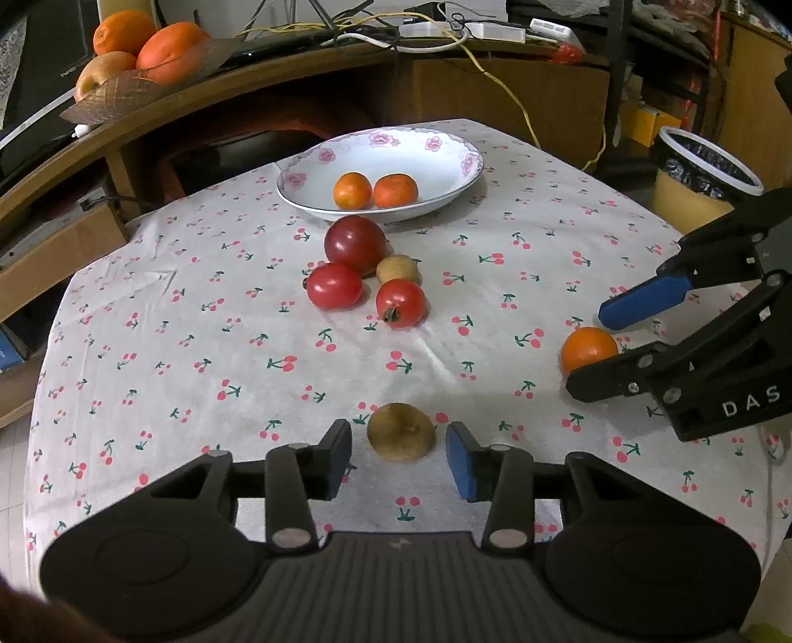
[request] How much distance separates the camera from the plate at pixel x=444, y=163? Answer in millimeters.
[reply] About 329 mm
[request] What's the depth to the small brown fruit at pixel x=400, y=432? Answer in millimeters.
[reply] About 146 mm
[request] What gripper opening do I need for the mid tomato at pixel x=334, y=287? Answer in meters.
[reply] About 0.033 m
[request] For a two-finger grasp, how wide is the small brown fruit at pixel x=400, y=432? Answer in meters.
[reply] About 0.029 m
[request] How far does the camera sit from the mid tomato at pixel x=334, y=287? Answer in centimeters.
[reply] About 21.8 cm
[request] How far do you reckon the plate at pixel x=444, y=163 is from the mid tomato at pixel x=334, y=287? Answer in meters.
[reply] About 0.198 m
